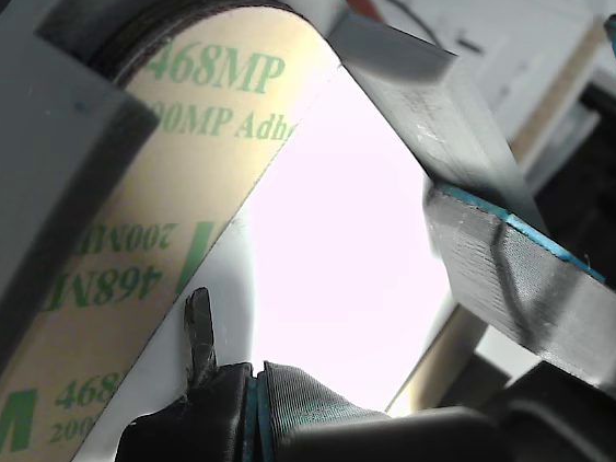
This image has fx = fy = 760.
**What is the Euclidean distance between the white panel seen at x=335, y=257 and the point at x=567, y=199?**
~209.5 cm

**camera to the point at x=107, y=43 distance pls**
I'd say 8.6 cm.

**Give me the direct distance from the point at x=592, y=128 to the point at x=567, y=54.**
Straight line: 36.9 cm.

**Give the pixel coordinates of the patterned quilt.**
There isn't a patterned quilt in this view.

